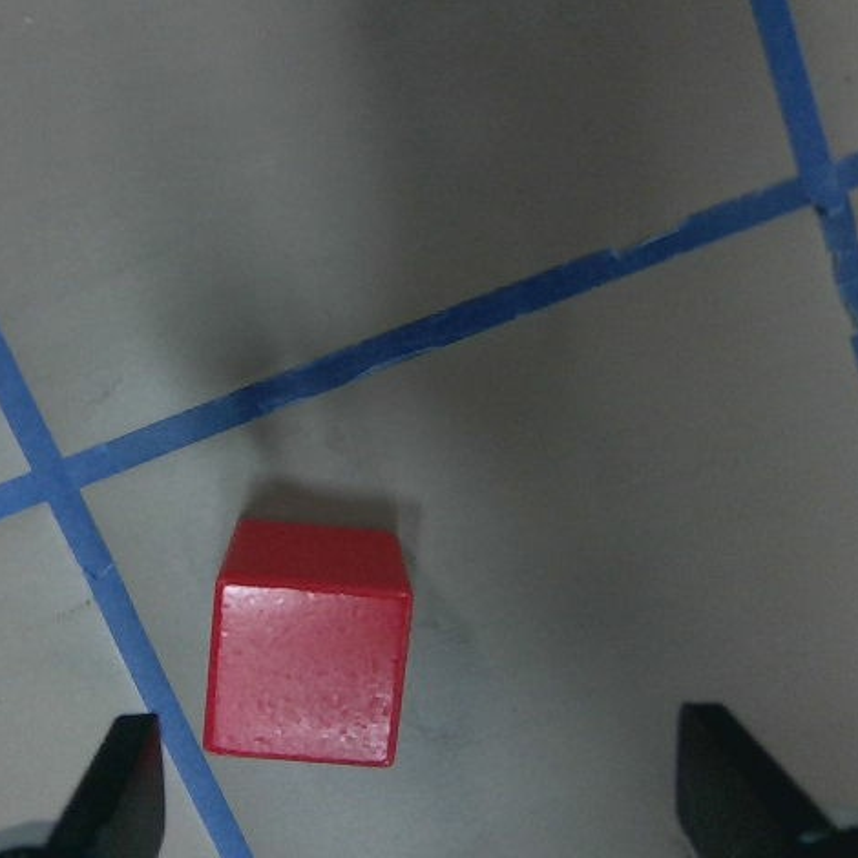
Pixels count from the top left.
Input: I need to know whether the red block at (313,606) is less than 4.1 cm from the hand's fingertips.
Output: No
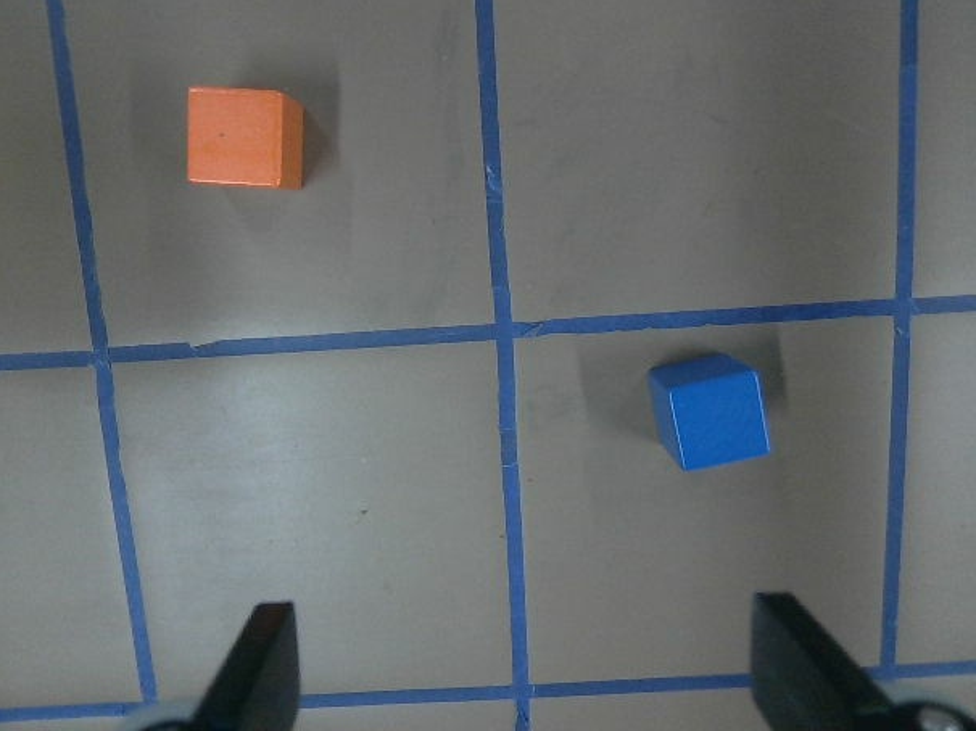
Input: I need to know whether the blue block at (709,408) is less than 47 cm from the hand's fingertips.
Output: Yes
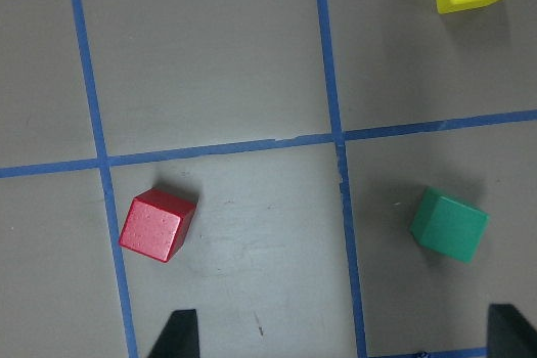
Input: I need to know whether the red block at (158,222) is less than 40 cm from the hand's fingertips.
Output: Yes
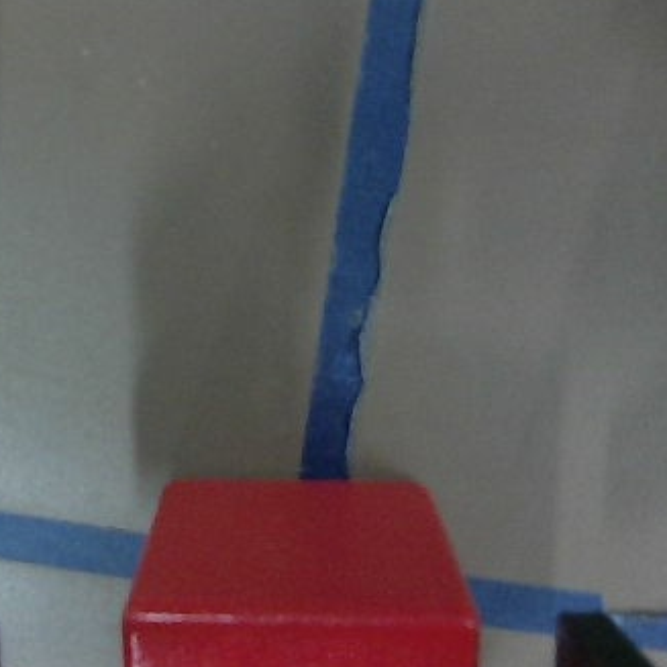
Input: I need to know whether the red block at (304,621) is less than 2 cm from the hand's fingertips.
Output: No
